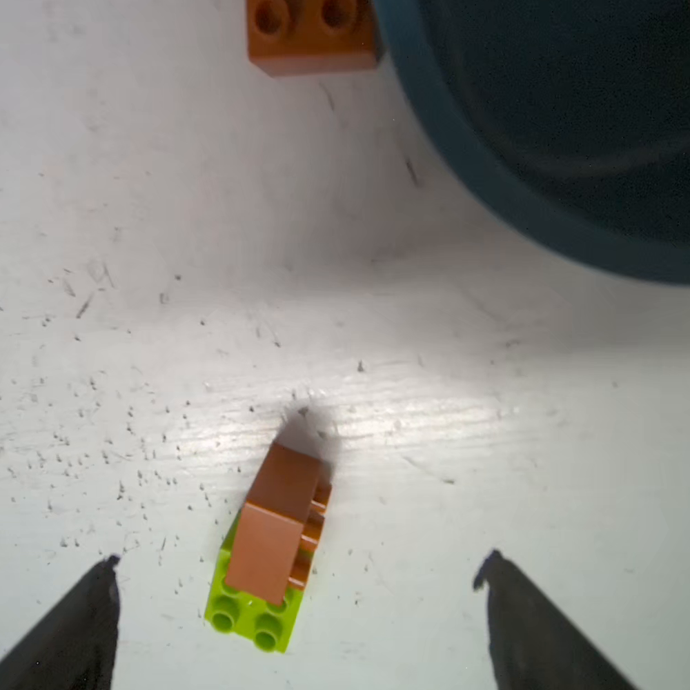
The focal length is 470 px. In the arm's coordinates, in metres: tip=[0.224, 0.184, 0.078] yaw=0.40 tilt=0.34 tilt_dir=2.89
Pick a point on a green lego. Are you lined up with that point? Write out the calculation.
Green lego: at (235, 611)
Spot straight below the gripper: (354, 422)
Error right in the picture: about -0.036 m
Error up in the picture: about -0.062 m
Picture right, in the arm's axes = (cos(yaw), sin(yaw)) = (cos(0.40), sin(0.40)) = (0.921, 0.389)
Picture up, in the arm's axes = (-sin(yaw), cos(yaw)) = (-0.389, 0.921)
Move = error right * picture right + error up * picture up = -0.036 * (0.921, 0.389) + (-0.062) * (-0.389, 0.921) = (-0.009, -0.071) m
Target = tip + move = (0.224, 0.184) + (-0.009, -0.071) = (0.215, 0.113) m
Length of the move = sqrt((-0.009)^2 + (-0.071)^2) = 0.072 m
Lined up (within 0.02 m)? 0.072 >= 0.02, so no
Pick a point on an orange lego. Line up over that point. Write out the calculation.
Orange lego: at (309, 10)
Spot straight below the gripper: (354, 422)
Error right in the picture: about -0.010 m
Error up in the picture: about 0.111 m
Picture right, in the arm's axes = (cos(yaw), sin(yaw)) = (cos(0.40), sin(0.40)) = (0.921, 0.389)
Picture up, in the arm's axes = (-sin(yaw), cos(yaw)) = (-0.389, 0.921)
Move = error right * picture right + error up * picture up = -0.010 * (0.921, 0.389) + 0.111 * (-0.389, 0.921) = (-0.052, 0.098) m
Target = tip + move = (0.224, 0.184) + (-0.052, 0.098) = (0.172, 0.282) m
Length of the move = sqrt((-0.052)^2 + 0.098^2) = 0.111 m
Already lined up (within 0.02 m)? 0.111 >= 0.02, so no
